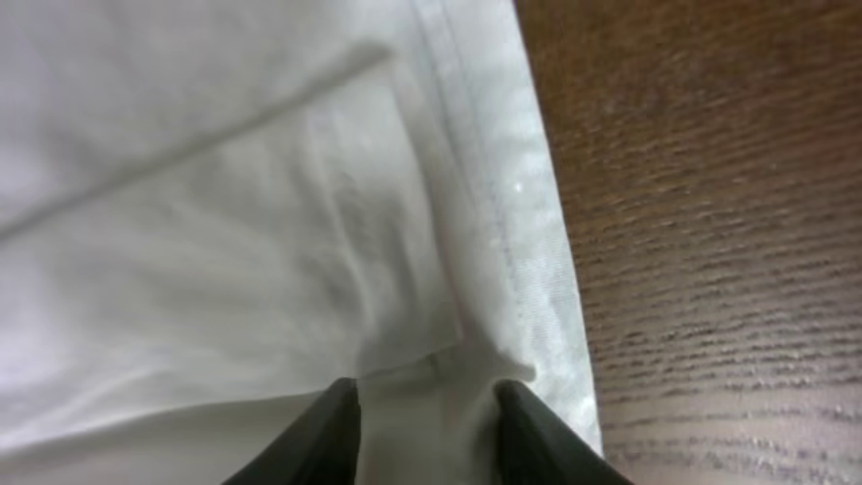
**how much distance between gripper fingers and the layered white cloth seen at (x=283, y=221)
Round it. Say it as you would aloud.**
Two inches.

